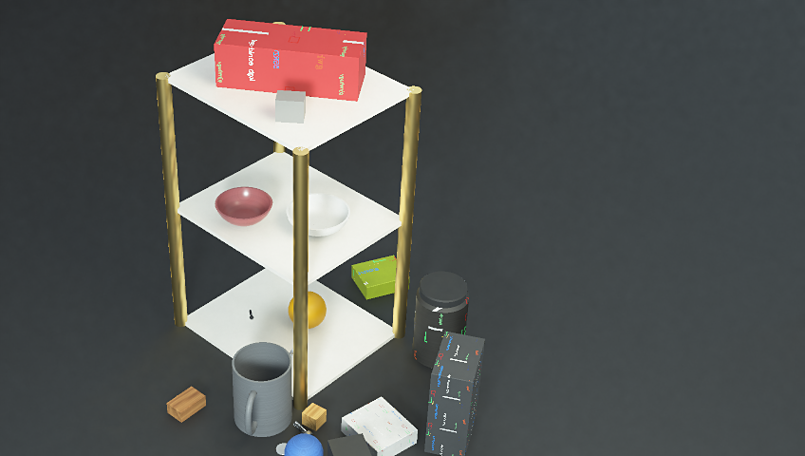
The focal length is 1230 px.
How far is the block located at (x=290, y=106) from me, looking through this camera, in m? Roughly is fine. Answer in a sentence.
From the look of it, the block located at (x=290, y=106) is 1.7m from the camera.
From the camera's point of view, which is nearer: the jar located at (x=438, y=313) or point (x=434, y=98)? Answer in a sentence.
Of the jar located at (x=438, y=313) and point (x=434, y=98), the lower depth value goes to the jar located at (x=438, y=313).
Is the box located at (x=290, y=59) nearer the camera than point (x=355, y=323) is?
yes
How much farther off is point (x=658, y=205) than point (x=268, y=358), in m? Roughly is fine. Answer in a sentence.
The depth of point (x=658, y=205) exceeds that of point (x=268, y=358) by 0.5m.
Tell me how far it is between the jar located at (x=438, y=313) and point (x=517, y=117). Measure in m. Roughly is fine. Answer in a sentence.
The straight-line distance between the jar located at (x=438, y=313) and point (x=517, y=117) is 0.8m.
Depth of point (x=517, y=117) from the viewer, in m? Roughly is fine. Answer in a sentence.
Looking through the camera, point (x=517, y=117) is about 2.6m away.
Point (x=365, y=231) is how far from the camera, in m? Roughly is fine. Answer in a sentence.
Point (x=365, y=231) has a depth from the camera of 1.9m.
